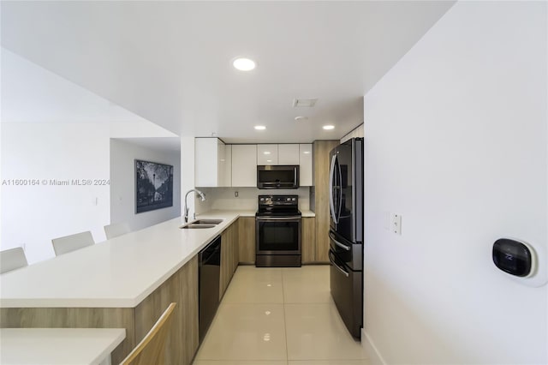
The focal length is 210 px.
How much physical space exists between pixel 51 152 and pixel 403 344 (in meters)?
5.41

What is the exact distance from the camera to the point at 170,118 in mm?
2492

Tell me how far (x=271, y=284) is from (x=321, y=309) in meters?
0.83

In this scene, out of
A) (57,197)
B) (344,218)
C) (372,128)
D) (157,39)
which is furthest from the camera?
(57,197)

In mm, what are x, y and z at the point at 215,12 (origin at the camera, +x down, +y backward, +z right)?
(-754, -921, -260)

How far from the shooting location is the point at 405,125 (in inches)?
48.7

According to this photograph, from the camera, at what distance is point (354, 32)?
1.03m

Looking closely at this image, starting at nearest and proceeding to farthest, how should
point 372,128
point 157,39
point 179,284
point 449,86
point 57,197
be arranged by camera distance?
point 449,86 < point 157,39 < point 179,284 < point 372,128 < point 57,197

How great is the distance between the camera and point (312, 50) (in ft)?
3.87

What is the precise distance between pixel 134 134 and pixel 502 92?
14.4 ft

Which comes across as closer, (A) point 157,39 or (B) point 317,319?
(A) point 157,39

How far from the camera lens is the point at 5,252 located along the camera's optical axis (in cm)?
139

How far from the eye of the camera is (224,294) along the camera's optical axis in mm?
2689

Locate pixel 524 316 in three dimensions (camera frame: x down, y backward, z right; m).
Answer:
(0.41, -0.64, 0.77)

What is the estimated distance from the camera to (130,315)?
0.97 metres

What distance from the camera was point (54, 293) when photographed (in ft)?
3.21

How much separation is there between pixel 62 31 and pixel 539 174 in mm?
2009

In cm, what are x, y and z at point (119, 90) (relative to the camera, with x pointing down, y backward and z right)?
(-76, -171, -127)

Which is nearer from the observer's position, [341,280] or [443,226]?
[443,226]

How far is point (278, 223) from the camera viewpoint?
356cm

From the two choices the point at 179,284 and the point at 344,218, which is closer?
the point at 179,284

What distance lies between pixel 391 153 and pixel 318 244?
2595 mm

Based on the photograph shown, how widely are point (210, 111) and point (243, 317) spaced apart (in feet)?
7.36
